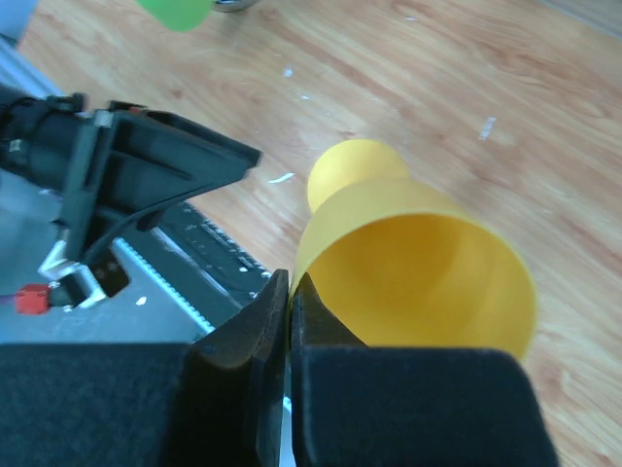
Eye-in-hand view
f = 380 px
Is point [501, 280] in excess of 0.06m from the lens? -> yes
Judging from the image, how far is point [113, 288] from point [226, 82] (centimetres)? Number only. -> 34.0
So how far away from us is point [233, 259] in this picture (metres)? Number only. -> 0.524
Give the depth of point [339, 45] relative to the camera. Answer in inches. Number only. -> 18.4
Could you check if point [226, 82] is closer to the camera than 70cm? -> yes
